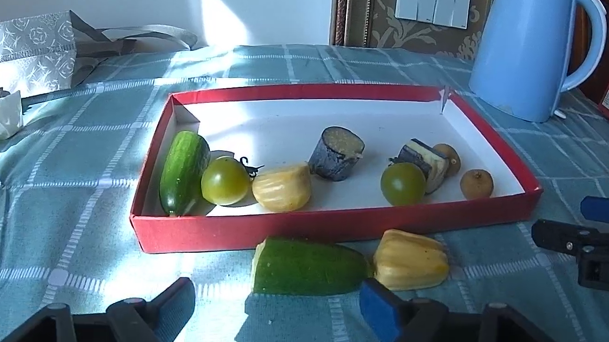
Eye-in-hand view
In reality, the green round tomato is 1.3 inches wide.
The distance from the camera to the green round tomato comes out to 9.4 inches.
